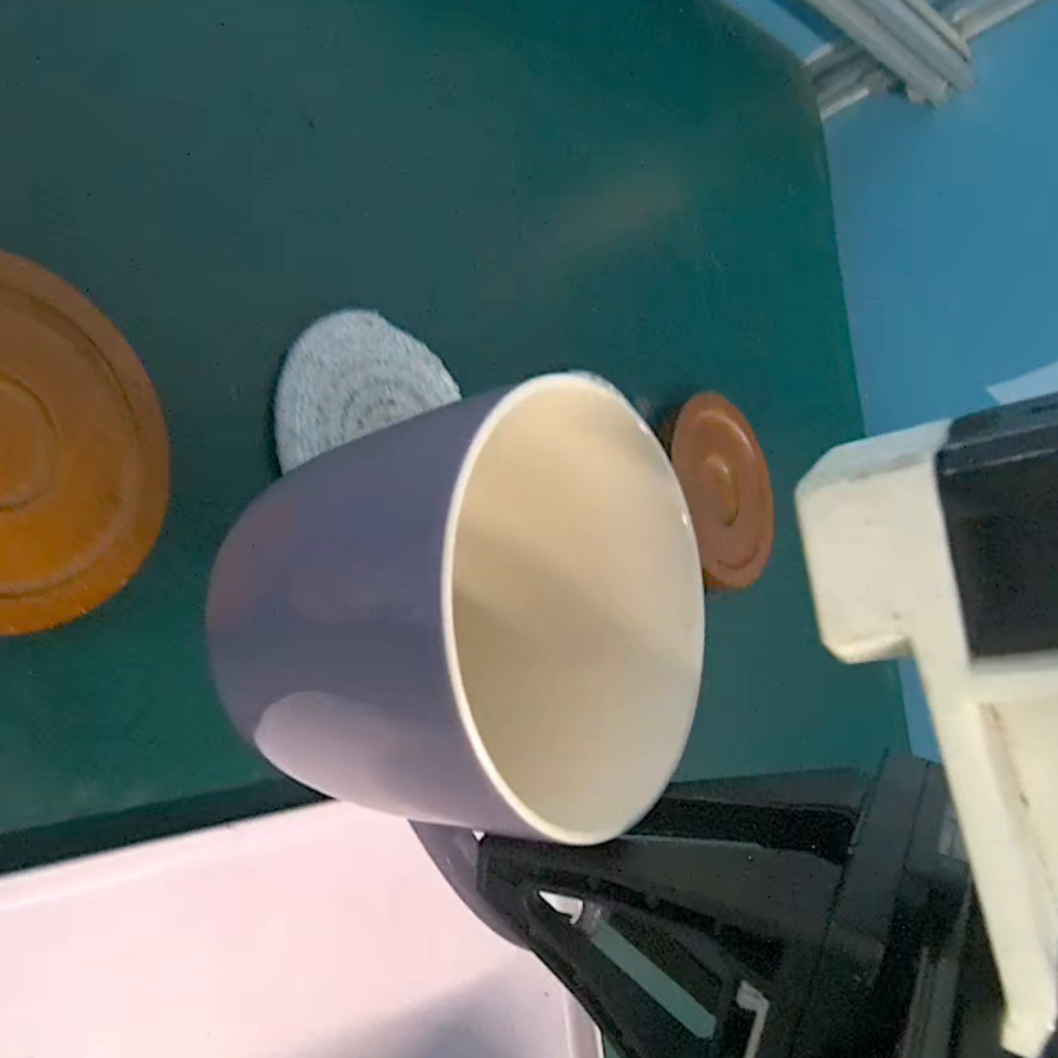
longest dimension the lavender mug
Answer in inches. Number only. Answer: 4
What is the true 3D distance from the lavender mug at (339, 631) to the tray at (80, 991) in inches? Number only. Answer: 7
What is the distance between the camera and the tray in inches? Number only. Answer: 11
